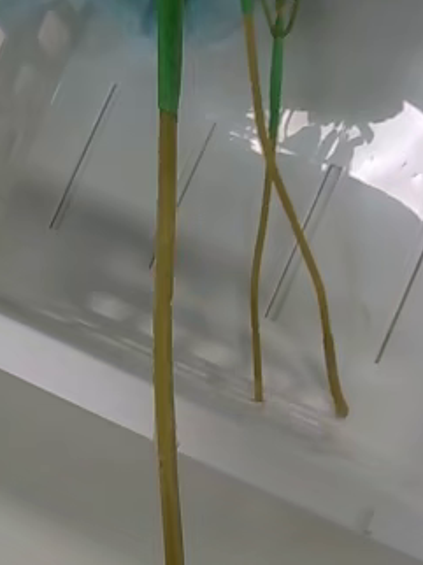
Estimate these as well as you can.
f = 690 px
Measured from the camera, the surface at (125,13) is 30.0 cm away.
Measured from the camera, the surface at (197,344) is 30.3 cm away.
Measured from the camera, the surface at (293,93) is 32.3 cm away.
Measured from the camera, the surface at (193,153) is 32.1 cm away.
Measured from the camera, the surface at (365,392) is 29.4 cm away.
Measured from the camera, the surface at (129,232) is 31.6 cm away.
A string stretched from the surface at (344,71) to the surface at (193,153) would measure 7.7 cm.
